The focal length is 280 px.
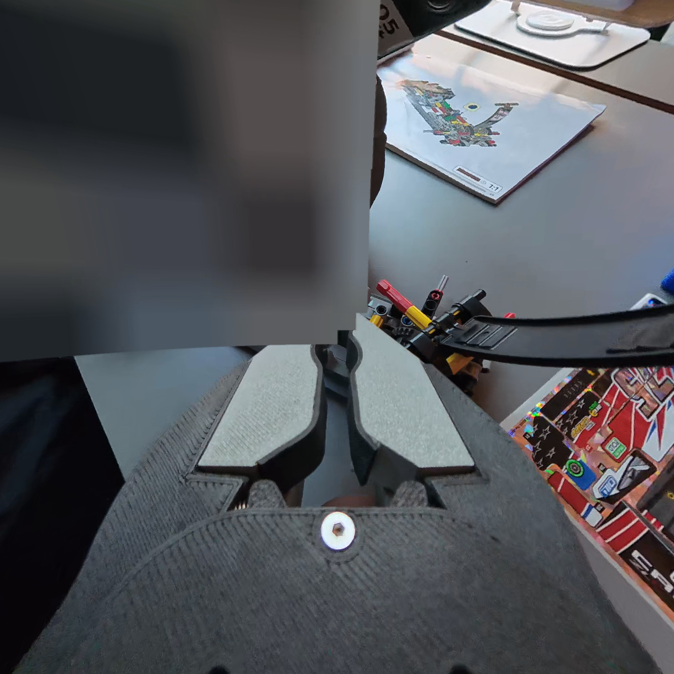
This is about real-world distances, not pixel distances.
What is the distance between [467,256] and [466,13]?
13.0cm

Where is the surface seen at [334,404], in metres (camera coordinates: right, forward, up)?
(-0.002, 0.168, -0.040)

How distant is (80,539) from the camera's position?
200 millimetres

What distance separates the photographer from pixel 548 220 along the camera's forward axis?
232 millimetres

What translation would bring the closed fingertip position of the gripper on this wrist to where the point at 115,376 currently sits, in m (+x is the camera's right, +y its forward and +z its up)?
(-0.143, 0.030, -0.039)

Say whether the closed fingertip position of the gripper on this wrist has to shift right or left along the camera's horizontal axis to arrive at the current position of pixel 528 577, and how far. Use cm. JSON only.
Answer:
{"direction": "right", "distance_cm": 3.1}

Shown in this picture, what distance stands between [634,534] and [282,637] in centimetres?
18.3

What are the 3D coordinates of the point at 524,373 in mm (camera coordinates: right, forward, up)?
(114, 172, -22)

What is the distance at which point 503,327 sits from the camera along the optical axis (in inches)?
4.47

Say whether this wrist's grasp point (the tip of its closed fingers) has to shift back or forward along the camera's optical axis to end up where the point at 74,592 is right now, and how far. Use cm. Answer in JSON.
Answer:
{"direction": "back", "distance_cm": 10.7}

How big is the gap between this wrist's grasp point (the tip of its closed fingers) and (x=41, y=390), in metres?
0.211

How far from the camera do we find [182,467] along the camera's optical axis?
6.4 centimetres

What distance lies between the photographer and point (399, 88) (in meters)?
0.337

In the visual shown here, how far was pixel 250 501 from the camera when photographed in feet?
0.190

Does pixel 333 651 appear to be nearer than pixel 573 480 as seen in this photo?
Yes

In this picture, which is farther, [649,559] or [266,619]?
[649,559]

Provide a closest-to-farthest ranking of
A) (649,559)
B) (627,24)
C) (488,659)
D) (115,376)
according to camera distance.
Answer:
(488,659) → (649,559) → (115,376) → (627,24)

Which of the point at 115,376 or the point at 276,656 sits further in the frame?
the point at 115,376

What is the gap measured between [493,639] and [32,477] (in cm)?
26.1

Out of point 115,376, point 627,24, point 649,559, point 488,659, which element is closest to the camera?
point 488,659

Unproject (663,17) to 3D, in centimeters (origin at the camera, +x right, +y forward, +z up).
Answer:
(31.2, 27.0, 30.5)

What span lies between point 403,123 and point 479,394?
0.296m

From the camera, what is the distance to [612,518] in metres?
0.136

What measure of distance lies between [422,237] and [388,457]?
0.669ft

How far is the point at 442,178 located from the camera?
0.864 ft

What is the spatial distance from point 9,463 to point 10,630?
0.348ft

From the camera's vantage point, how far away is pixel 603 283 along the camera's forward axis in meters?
0.201
